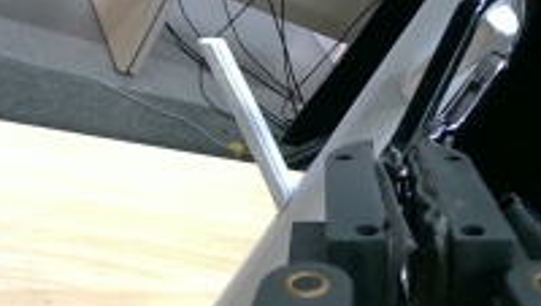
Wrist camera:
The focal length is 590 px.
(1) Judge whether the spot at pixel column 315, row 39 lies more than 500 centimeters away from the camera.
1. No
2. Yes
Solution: 1
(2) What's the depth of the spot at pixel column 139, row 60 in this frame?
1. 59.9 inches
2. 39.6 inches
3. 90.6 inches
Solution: 1
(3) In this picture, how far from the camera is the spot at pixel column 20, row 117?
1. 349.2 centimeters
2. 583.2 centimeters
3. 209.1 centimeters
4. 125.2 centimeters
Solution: 4
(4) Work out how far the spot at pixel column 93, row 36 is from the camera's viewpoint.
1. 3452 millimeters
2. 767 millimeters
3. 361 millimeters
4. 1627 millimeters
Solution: 4
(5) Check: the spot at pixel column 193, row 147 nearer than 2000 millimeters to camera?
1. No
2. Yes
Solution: 2
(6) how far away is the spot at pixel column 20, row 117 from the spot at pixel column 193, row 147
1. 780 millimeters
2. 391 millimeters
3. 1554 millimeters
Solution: 2
